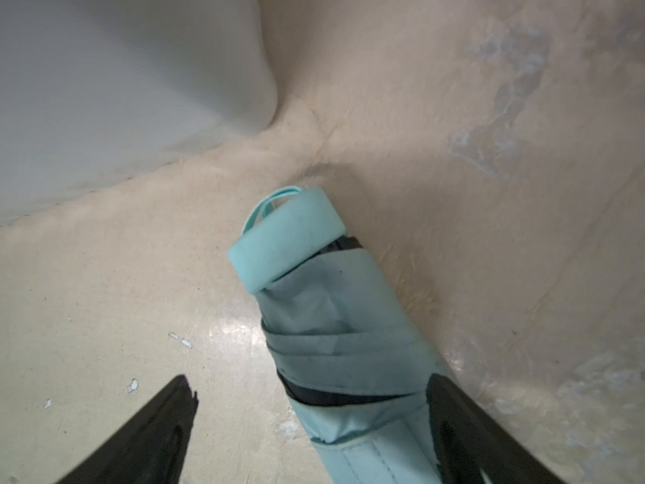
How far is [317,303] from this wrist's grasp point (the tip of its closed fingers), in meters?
0.03

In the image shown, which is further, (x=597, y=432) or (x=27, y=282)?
(x=27, y=282)

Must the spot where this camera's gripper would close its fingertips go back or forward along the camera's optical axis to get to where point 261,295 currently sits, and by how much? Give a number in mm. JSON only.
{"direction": "forward", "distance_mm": 24}

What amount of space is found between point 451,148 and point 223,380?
169mm

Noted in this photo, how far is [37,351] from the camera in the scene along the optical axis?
18.7cm

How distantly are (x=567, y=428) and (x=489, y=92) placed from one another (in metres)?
0.14

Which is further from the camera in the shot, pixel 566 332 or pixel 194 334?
pixel 194 334

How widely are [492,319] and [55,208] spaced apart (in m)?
0.27

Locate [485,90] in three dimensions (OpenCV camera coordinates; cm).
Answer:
(7.2, -6.3, 12.3)

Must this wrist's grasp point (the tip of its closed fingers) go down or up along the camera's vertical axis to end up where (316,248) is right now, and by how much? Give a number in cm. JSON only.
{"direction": "up", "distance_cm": 4.8}

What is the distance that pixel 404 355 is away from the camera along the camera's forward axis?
0.357 feet

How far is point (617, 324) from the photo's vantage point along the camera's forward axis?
121 millimetres

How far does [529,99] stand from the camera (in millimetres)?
121

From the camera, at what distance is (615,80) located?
0.12m

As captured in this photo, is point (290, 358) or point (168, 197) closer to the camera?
point (290, 358)

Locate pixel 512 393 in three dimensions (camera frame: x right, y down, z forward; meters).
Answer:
(0.088, 0.066, 0.131)

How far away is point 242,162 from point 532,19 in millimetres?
143

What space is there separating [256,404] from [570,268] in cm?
16.8

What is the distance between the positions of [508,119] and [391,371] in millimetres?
112

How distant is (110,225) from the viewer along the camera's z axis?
6.57 inches

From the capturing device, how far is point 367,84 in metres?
0.13

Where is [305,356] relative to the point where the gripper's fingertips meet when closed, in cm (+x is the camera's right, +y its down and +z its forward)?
(-0.3, -0.6, 1.7)

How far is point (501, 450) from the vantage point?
6.5cm

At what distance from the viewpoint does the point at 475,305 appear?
13.1 cm

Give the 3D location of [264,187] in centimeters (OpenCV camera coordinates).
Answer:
(-3.2, -2.7, 14.6)
